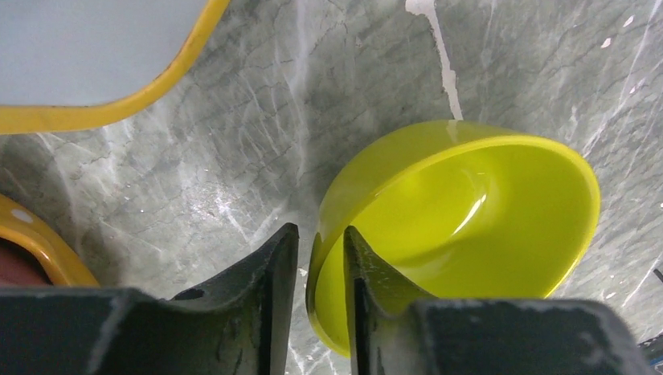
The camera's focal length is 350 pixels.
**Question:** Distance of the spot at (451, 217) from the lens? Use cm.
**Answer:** 17 centimeters

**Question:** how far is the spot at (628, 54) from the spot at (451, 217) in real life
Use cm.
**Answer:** 11 centimeters

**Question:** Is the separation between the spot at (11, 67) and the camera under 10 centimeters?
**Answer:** yes

